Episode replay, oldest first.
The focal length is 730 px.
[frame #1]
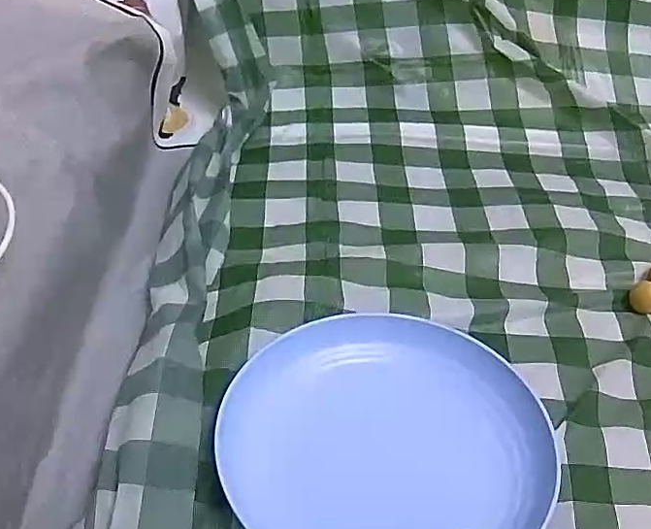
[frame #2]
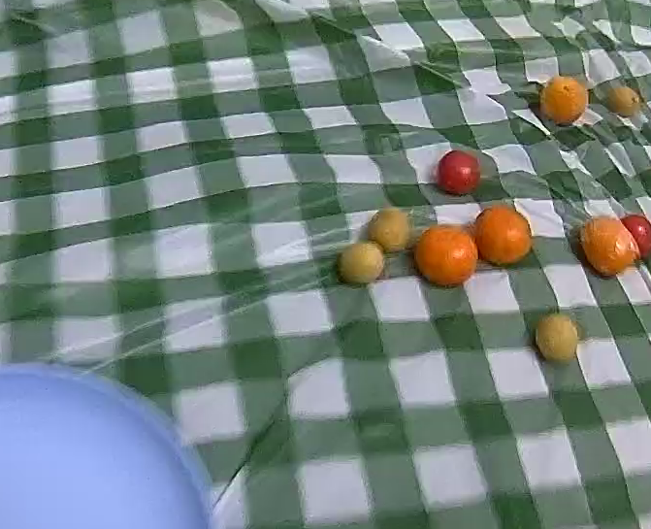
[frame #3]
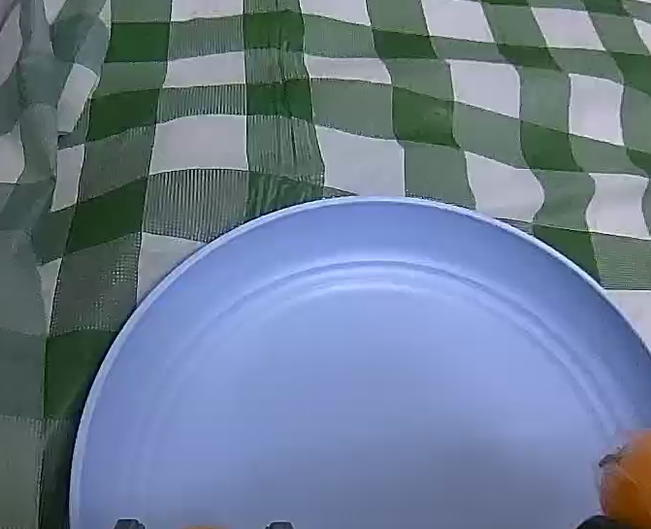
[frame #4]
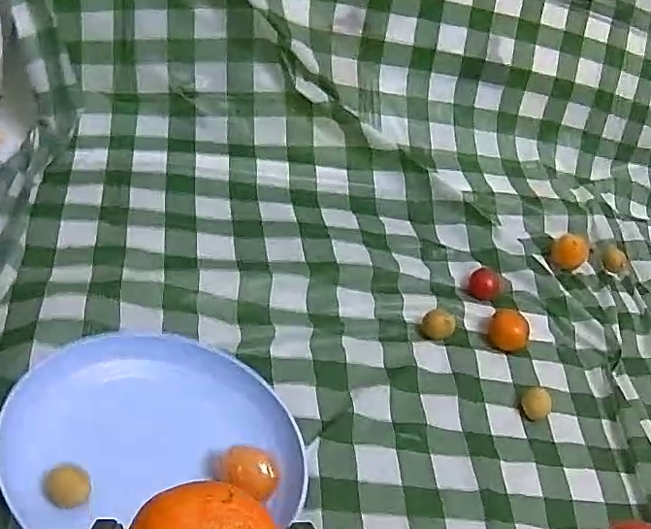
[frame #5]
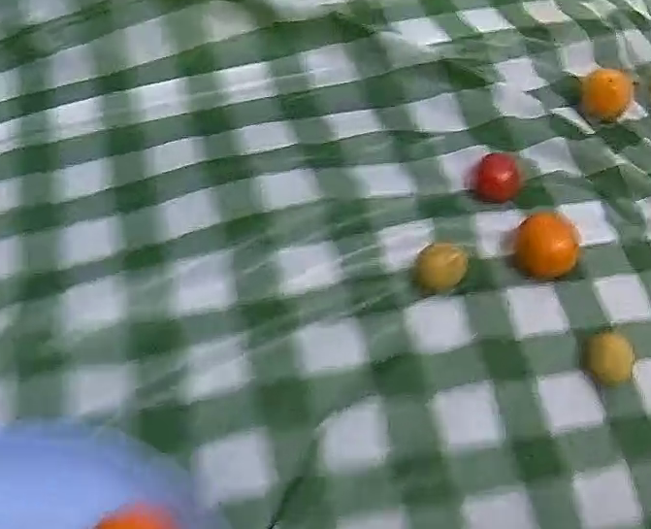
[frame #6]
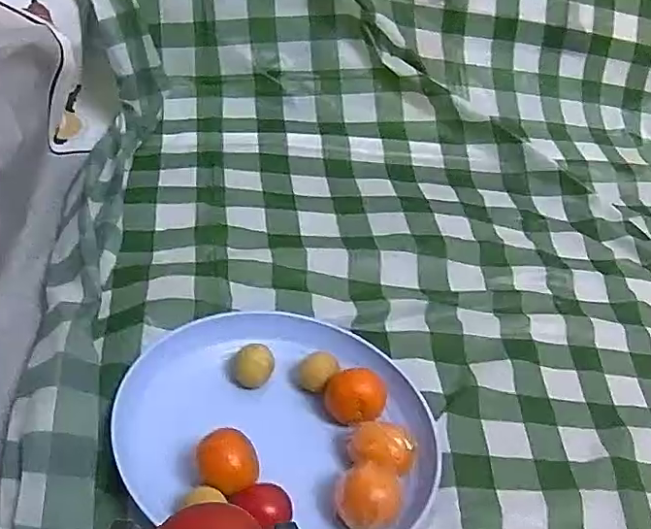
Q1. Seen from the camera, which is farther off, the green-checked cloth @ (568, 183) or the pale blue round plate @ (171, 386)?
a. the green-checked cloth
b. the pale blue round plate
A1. a.

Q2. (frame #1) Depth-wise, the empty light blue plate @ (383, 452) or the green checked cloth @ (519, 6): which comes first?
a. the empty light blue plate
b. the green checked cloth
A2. a.

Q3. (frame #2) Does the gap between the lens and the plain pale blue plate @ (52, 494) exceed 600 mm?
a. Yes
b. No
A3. b.

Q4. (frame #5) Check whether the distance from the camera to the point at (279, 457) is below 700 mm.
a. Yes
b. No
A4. a.

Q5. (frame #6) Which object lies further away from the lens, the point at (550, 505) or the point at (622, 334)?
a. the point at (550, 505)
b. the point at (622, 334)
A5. b.

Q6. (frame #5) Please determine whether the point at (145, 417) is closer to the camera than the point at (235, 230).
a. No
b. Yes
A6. b.

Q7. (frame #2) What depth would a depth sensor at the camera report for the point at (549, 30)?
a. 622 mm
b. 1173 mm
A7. a.

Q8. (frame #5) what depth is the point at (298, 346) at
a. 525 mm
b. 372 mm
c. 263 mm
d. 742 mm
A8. b.

